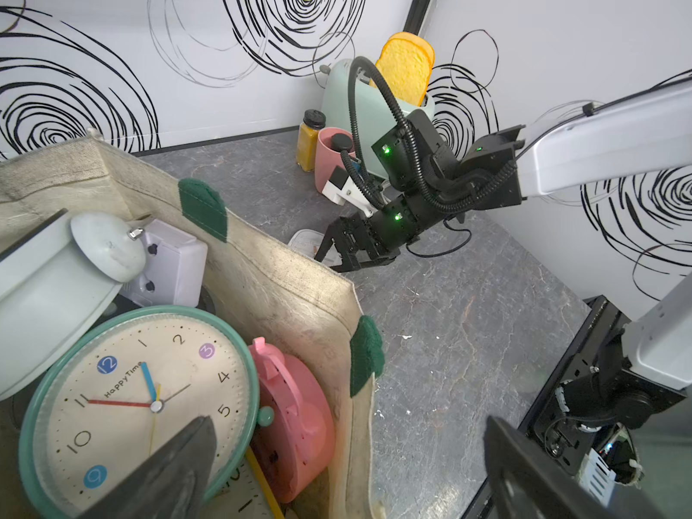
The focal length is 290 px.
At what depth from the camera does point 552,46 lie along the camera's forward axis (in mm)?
563

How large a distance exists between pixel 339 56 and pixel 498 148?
560 millimetres

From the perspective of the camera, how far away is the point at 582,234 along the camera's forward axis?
0.624 meters

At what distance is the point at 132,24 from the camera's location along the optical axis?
0.453m

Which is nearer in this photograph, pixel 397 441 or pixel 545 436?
pixel 397 441

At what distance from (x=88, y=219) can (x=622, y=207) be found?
2.618 ft

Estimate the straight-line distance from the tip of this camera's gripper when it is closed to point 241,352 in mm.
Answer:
138

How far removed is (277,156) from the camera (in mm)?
631

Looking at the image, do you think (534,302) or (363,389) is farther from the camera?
(534,302)

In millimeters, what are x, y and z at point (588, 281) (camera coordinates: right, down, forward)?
(544, 46, 642)

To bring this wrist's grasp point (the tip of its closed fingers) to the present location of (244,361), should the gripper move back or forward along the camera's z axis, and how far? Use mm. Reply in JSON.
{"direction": "forward", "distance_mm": 113}

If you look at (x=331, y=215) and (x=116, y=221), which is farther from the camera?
(x=331, y=215)

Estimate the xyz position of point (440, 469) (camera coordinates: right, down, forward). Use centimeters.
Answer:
(11.7, 24.4, 35.7)

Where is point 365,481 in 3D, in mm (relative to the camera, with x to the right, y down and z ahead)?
(9, 98, 136)

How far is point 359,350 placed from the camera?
0.617ft

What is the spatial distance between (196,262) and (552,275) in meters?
0.699

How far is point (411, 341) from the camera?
450mm

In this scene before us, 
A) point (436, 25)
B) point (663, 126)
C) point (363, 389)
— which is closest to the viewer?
point (363, 389)

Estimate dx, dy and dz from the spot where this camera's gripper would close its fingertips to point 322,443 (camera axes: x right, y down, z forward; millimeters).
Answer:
(-18, 73, 113)

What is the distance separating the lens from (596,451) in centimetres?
41.8

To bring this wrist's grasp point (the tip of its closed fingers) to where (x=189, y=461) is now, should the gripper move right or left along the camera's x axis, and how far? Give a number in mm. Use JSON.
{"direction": "left", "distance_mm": 45}

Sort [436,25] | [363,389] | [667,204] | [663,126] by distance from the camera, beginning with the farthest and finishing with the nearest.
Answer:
1. [436,25]
2. [667,204]
3. [663,126]
4. [363,389]

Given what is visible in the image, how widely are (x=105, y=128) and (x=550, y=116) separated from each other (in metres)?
0.854

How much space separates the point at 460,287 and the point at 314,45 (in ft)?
1.894

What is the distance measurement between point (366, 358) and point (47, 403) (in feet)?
0.607

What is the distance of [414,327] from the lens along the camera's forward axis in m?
0.467

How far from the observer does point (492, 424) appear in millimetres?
88
